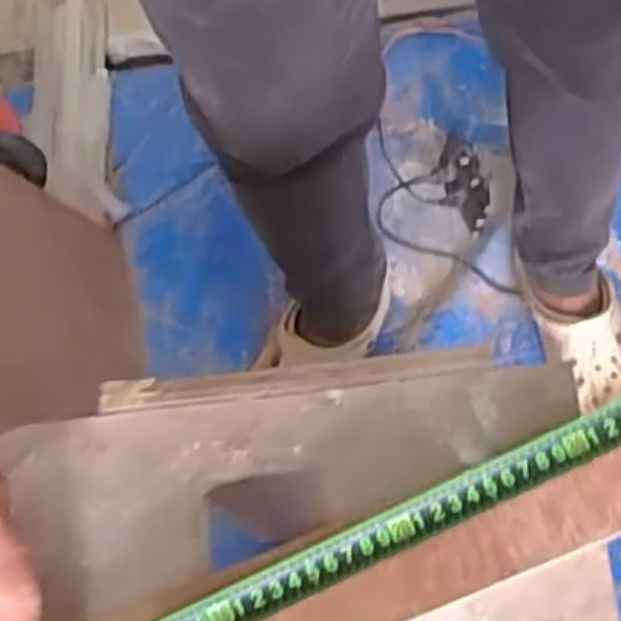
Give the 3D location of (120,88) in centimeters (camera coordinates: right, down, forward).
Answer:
(-26.4, -31.0, 133.0)

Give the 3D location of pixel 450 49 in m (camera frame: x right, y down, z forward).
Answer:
(0.204, -0.378, 1.336)

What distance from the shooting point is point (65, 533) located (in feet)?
1.65

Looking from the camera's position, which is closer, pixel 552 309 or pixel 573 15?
pixel 573 15

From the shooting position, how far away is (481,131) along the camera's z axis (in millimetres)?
1254

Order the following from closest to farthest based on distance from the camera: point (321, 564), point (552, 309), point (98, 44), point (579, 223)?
1. point (321, 564)
2. point (579, 223)
3. point (552, 309)
4. point (98, 44)

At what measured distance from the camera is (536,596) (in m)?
0.46

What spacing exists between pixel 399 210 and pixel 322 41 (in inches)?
23.40

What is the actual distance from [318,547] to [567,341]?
0.66m

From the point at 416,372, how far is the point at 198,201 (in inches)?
30.66

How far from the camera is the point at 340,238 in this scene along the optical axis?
921 mm

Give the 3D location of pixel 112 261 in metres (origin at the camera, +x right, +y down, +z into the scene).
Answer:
(-0.255, -0.062, 1.213)

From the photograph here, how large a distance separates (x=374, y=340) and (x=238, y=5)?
63.1 cm

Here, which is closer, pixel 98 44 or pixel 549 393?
pixel 549 393

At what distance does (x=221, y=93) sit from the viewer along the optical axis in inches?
24.96

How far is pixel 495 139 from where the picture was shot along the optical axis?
124.1 centimetres

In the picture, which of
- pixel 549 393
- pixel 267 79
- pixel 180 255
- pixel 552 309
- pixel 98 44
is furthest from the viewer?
pixel 98 44

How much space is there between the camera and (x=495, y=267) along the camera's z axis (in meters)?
1.15

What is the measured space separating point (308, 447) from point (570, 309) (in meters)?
0.63

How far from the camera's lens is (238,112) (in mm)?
646

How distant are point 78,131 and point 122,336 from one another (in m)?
0.31

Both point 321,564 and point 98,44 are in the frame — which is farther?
point 98,44

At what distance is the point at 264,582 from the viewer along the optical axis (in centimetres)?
45.5
